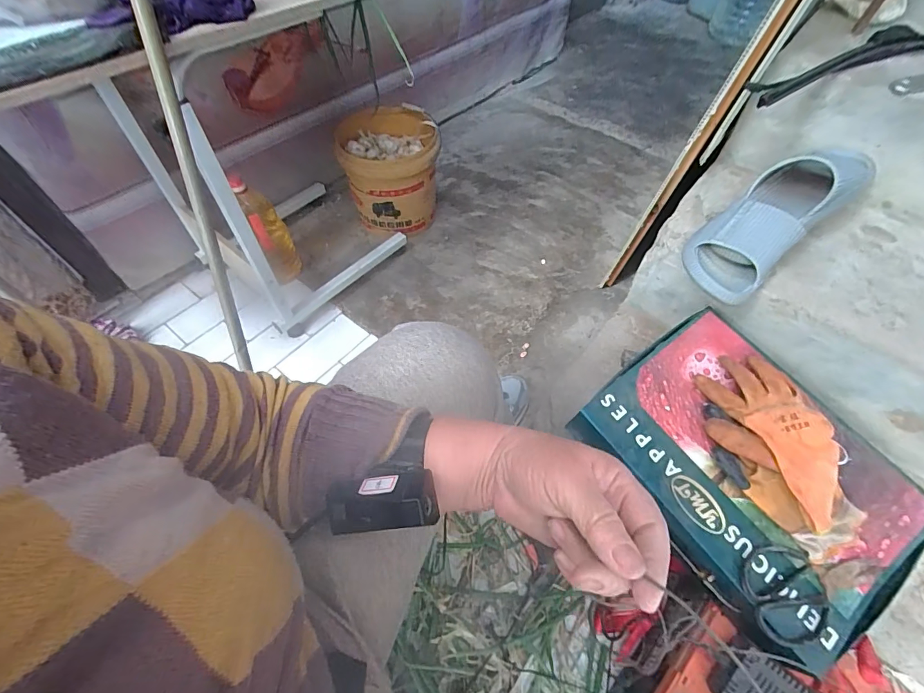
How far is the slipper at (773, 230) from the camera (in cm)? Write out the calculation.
Opposite edges: (708, 294), (860, 152)
Physical span across the view: about 29.4 cm
Span in pixels = sqrt((860 - 708)^2 + (294 - 152)^2) = 208 px
Focal length: about 410 px
Distance from the camera = focal length * physical span / span in pixels = 410 * 29.4 / 208 = 58.0 cm
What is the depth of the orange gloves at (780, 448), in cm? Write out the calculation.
Opposite edges: (695, 376), (831, 527)
Physical span across the view: about 26.0 cm
Span in pixels = sqrt((831 - 695)^2 + (527 - 376)^2) = 203 px
Distance from the camera = focal length * physical span / span in pixels = 410 * 26.0 / 203 = 52.5 cm
